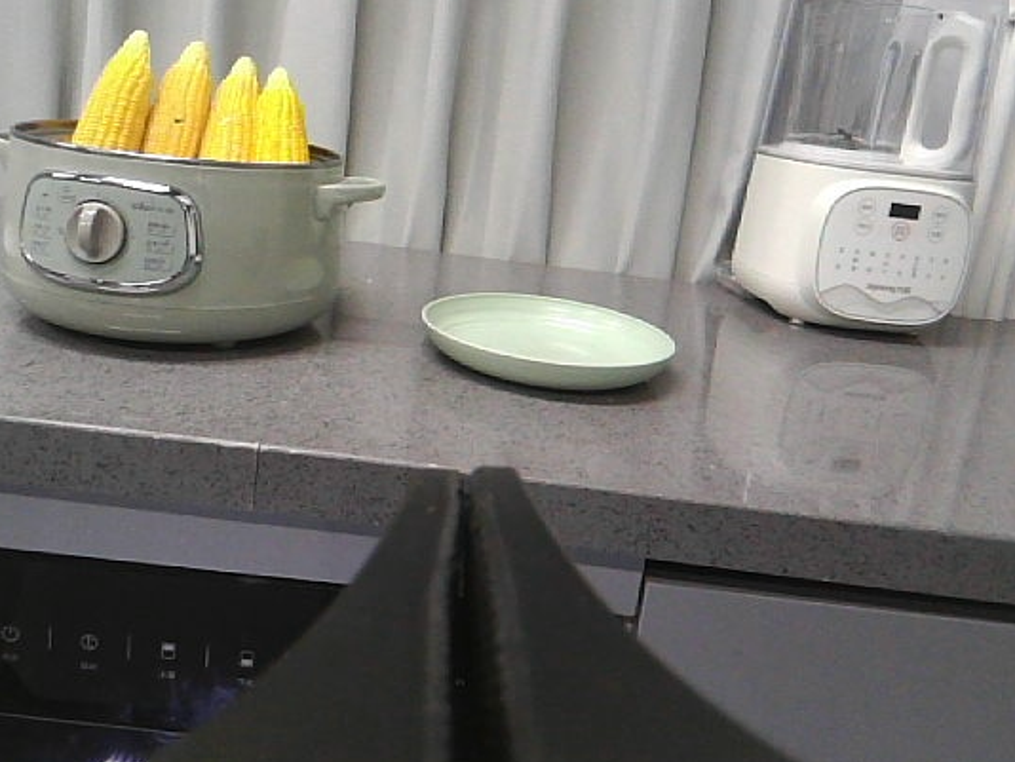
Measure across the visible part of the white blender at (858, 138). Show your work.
Actual size ≈ 21.9 cm
Edge pixels: (764, 124), (974, 157)
Apparent size = sqrt((974 - 764)^2 + (157 - 124)^2) = 213 px
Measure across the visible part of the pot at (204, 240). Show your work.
Actual size ≈ 22.5 cm
Edge pixels: (5, 220), (338, 255)
Apparent size = sqrt((338 - 5)^2 + (255 - 220)^2) = 335 px
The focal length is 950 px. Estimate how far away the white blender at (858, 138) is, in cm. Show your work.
Depth = focal length * actual size / apparent size = 950 * 21.9 / 213 = 97.7 cm
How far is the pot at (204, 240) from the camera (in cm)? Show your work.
Depth = focal length * actual size / apparent size = 950 * 22.5 / 335 = 63.8 cm
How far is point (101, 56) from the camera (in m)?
1.09
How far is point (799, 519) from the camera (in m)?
0.53
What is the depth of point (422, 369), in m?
0.69
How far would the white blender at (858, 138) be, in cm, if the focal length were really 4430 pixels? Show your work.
Depth = focal length * actual size / apparent size = 4430 * 21.9 / 213 = 455.5 cm
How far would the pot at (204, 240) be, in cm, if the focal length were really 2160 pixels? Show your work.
Depth = focal length * actual size / apparent size = 2160 * 22.5 / 335 = 145.1 cm
